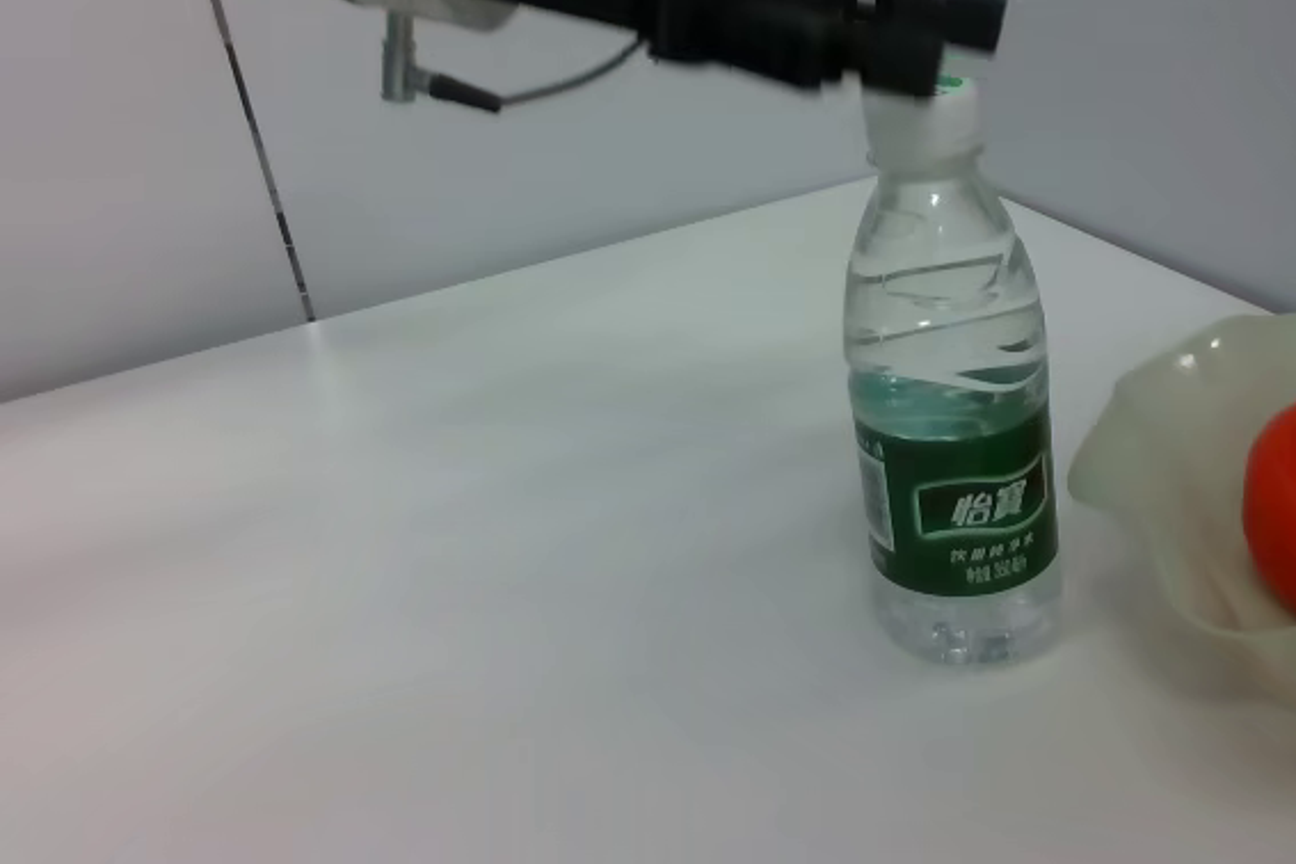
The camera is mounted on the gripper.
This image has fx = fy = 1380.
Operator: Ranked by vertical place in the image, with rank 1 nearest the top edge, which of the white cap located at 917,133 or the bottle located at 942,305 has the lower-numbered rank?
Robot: The white cap.
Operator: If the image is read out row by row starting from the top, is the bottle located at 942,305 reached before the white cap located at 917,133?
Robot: No.
